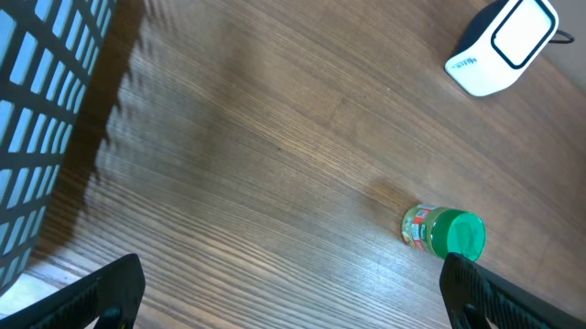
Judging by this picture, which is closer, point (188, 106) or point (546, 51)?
point (188, 106)

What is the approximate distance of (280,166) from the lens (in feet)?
1.210

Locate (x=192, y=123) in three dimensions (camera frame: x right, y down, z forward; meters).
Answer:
(-0.114, -0.047, 0.336)

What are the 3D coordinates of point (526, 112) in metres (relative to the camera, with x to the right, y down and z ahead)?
(0.407, -0.092, 0.513)

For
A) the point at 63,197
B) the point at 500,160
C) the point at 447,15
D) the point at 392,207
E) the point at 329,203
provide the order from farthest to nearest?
the point at 500,160
the point at 447,15
the point at 392,207
the point at 329,203
the point at 63,197

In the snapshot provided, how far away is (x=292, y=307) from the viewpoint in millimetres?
373

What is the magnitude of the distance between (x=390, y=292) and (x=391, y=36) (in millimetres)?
367

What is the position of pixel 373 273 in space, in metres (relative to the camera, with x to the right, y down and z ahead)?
(0.110, 0.151, 0.411)

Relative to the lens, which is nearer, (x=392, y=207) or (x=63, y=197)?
(x=63, y=197)

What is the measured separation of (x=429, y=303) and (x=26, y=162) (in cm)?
50.1

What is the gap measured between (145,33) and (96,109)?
9.7 centimetres

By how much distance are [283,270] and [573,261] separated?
0.569 meters

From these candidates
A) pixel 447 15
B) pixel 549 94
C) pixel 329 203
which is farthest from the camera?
pixel 549 94

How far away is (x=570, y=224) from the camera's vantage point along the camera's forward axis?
1.805ft

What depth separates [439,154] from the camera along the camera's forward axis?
44.9 cm

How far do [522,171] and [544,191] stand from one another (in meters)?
0.067

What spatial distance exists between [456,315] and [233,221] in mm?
290

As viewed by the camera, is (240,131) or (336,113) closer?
(240,131)

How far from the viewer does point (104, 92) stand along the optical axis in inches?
12.11

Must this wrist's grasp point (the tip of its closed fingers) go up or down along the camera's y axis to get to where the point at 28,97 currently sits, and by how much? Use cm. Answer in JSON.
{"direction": "up", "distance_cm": 7.3}

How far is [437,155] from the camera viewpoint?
448 mm

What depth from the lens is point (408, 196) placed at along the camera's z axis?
431 millimetres

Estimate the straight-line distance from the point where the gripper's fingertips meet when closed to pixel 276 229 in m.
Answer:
0.277

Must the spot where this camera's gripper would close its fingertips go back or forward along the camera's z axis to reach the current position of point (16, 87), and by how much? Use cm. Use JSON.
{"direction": "forward", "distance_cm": 5.9}

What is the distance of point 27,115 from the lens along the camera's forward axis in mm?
173

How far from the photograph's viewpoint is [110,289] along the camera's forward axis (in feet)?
0.259

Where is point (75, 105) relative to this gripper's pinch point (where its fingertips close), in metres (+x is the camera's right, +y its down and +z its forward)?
(-0.186, -0.085, 0.157)
